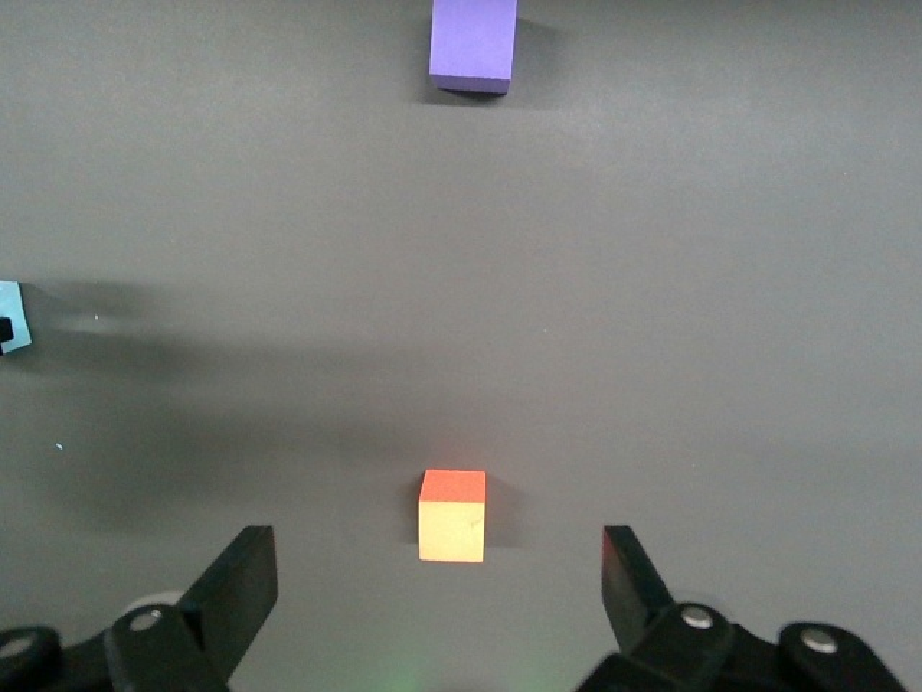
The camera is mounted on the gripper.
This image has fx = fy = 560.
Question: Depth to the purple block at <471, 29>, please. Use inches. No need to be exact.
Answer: Approximately 16 in.

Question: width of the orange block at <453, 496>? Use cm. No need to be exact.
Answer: I'd say 6 cm.

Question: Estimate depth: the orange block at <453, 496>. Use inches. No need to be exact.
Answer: Depth: 20 in.

